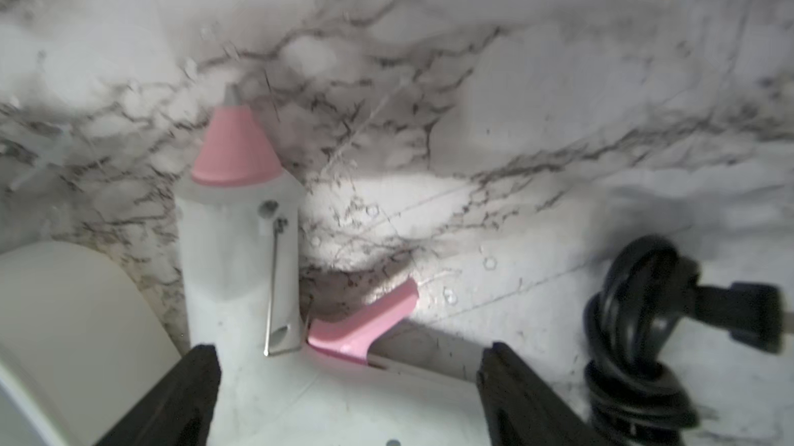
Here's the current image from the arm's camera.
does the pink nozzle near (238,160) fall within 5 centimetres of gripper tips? No.
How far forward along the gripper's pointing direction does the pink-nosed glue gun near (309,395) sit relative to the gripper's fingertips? ~2.0 centimetres.
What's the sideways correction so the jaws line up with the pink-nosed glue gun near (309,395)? 1.7 centimetres left.
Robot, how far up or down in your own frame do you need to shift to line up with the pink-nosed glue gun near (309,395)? 4.2 centimetres down.
